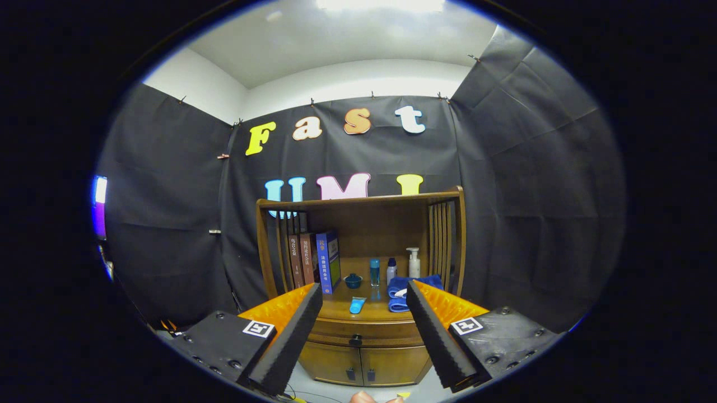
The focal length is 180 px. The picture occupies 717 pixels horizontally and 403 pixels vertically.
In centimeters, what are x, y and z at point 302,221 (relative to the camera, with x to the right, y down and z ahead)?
(-26.2, 6.4, 76.2)

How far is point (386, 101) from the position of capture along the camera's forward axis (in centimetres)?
121.5

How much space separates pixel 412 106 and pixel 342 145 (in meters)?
0.680

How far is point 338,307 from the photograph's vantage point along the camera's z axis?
0.511 meters

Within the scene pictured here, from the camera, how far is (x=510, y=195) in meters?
0.719

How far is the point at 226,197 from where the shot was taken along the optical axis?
1190 mm

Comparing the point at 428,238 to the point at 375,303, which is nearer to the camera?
the point at 375,303

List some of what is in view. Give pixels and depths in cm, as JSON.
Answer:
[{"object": "drawer knob", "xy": [356, 340], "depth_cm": 38.2}]

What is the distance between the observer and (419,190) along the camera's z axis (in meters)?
1.086

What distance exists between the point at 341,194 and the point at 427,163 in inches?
23.60

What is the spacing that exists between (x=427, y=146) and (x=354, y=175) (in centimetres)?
54.3

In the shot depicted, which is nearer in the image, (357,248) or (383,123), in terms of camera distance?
(357,248)

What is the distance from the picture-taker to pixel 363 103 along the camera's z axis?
1.226 meters

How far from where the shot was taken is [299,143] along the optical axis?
1.212 metres

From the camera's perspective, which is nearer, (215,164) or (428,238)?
(428,238)

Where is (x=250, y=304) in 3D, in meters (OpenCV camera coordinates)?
(-0.939, 0.915, 1.119)

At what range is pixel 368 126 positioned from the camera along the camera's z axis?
3.878 ft

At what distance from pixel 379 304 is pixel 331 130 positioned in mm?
1241
